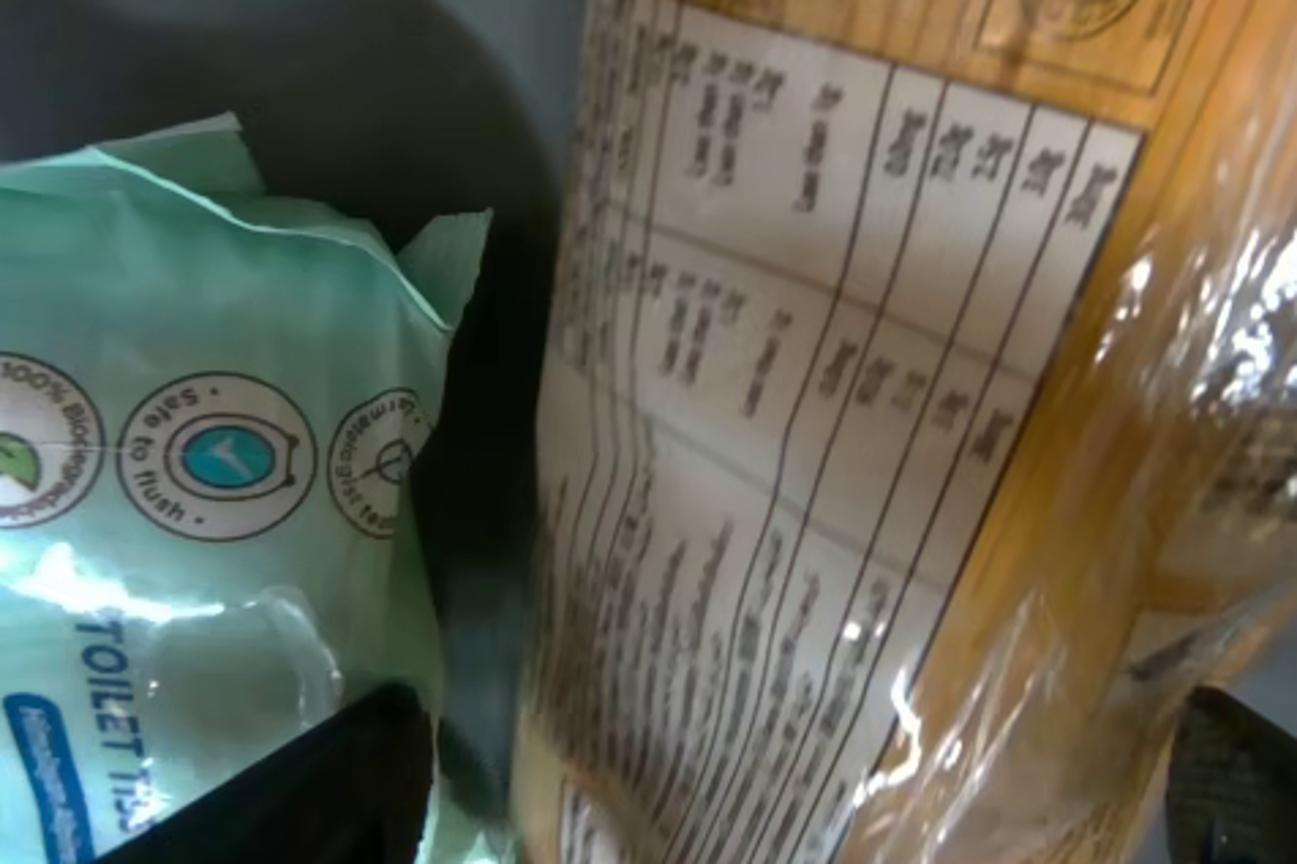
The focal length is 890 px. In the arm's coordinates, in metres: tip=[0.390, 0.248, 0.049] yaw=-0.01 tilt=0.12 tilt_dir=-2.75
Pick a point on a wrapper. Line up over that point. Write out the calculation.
Wrapper: at (1074, 227)
Going straight down, the gripper lands at: (775, 735)
Offset right in the image ≈ 0.020 m
Offset up in the image ≈ 0.059 m
Image right, in the arm's axes = (cos(yaw), sin(yaw)) = (cos(-0.01), sin(-0.01)) = (1.000, -0.010)
Image up, in the arm's axes = (-sin(yaw), cos(yaw)) = (0.010, 1.000)
Move = offset right · image right + offset up · image up = 0.020 · (1.000, -0.010) + 0.059 · (0.010, 1.000) = (0.021, 0.059) m
Target = tip + move = (0.390, 0.248) + (0.021, 0.059) = (0.411, 0.307) m
Distance to move = √(0.021² + 0.059²) = 0.063 m
Lined up already (within 0.02 m)? 0.063 ≥ 0.02, so no
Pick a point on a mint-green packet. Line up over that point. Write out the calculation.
Mint-green packet: at (178, 336)
Going straight down, the gripper lands at: (775, 735)
Offset right in the image ≈ -0.056 m
Offset up in the image ≈ 0.042 m
Image right, in the arm's axes = (cos(yaw), sin(yaw)) = (cos(-0.01), sin(-0.01)) = (1.000, -0.010)
Image up, in the arm's axes = (-sin(yaw), cos(yaw)) = (0.010, 1.000)
Move = offset right · image right + offset up · image up = -0.056 · (1.000, -0.010) + 0.042 · (0.010, 1.000) = (-0.056, 0.043) m
Target = tip + move = (0.390, 0.248) + (-0.056, 0.043) = (0.334, 0.291) m
Distance to move = √((-0.056)² + 0.043²) = 0.071 m
Lined up already (within 0.02 m)? 0.071 ≥ 0.02, so no
